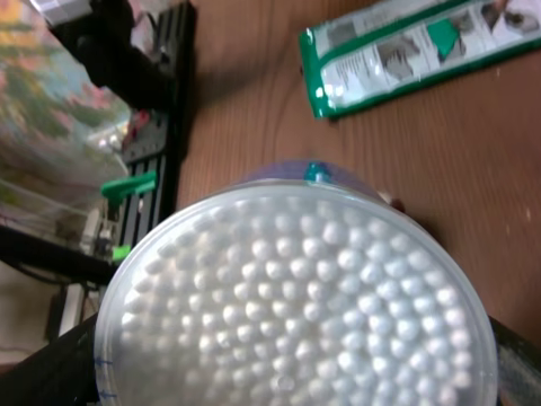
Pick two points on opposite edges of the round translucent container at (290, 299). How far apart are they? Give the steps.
Actual size ≈ 7.2 cm
Opposite edges: (107, 293), (475, 293)
Apparent size = 475 - 107 = 368 px
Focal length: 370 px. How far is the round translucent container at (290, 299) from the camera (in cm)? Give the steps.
Distance = focal length × actual size / apparent size = 370 × 7.2 / 368 = 7.2 cm
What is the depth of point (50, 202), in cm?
190.3
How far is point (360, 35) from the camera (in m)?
0.39
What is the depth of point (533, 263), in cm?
24.9
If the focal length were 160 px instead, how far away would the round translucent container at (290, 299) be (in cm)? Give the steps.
Distance = focal length × actual size / apparent size = 160 × 7.2 / 368 = 3.1 cm
